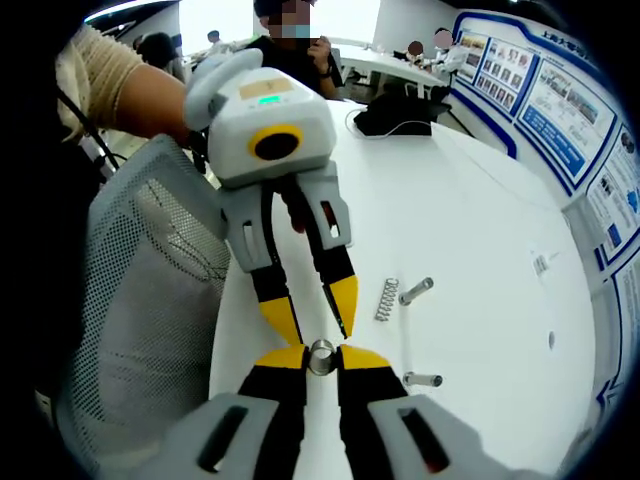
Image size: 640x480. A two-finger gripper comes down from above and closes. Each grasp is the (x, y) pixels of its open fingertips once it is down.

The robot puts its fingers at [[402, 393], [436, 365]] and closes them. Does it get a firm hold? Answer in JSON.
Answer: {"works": true}

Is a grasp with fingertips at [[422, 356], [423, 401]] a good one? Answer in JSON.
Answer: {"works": true}

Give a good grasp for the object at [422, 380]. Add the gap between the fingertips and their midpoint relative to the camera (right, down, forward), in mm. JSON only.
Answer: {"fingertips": [[418, 361], [423, 398]], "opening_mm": 42, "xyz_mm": [98, 133, 163]}

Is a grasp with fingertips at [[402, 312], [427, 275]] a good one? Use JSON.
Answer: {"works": true}

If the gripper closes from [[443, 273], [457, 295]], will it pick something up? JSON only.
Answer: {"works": false, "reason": "misses"}

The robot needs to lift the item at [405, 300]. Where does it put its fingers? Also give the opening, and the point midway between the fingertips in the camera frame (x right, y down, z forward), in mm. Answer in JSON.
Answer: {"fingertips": [[407, 280], [423, 305]], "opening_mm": 33, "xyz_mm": [100, 50, 211]}

